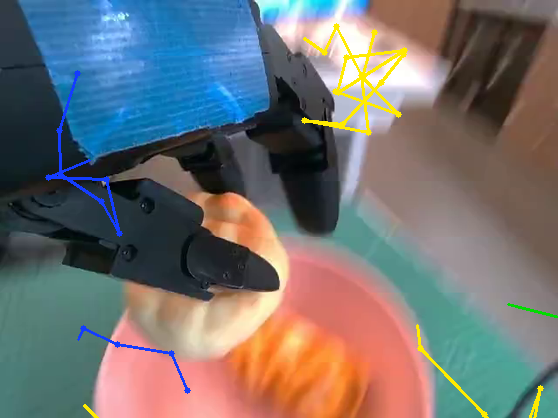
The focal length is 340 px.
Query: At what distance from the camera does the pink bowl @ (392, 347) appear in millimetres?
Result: 229 millimeters.
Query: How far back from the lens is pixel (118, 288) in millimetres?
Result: 351 millimeters.
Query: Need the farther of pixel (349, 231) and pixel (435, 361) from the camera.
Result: Pixel (349, 231).
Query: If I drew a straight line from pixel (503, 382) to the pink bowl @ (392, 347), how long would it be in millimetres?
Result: 139 millimeters.
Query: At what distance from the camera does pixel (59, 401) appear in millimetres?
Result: 263 millimeters.
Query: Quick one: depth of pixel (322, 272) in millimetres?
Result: 271 millimeters.
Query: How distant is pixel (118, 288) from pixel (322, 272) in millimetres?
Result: 217 millimeters.
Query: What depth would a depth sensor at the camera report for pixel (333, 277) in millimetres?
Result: 268 millimeters.
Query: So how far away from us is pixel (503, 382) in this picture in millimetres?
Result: 288 millimeters.
